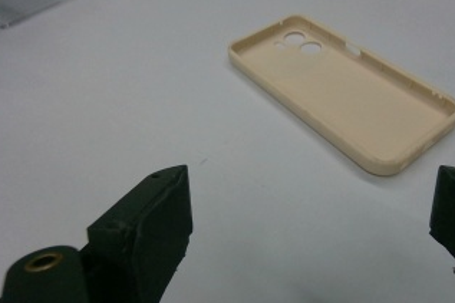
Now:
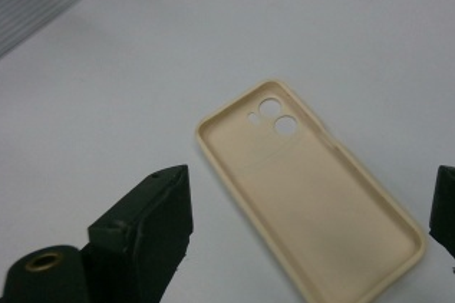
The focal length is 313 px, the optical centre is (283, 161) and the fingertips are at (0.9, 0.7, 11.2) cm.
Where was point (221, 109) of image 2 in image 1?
[252, 34]
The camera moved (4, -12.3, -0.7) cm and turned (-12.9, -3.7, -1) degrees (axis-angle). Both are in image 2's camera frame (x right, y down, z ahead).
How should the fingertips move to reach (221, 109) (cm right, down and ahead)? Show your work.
Match in image 1: (252, 34)
Lens distortion: small
With the camera's turn undone = (252, 34) rotated by (12.9, 3.7, 1) degrees = (273, -58)
Disparity in y = -58 - 109 = -167 px
Pixels from centre = -58 - 161 = -219 px
Depth = (focal length * move down - pixels from centre * move ahead) / disparity = (313 * (-12.3) - (-219) * (-0.7)) / (-167) = (-3849.9 - 153.3) / (-167) = -4003.2 / (-167) = 24.0 cm
Right of the camera = (x - centre x) * depth / focal length = (221 - 283) * 24.0 / 313 = -4.8 cm
Down from the camera = (y - centre y) * depth / focal length = (109 - 161) * 24.0 / 313 = -4.0 cm
From the fingertips = (right, down, depth) - fingertips = (-4.8, -4.0, 24.0) - (0.9, 0.7, 11.2) = (-5.7, -4.7, 12.8) cm
Would closing now pinch that exact spot? no
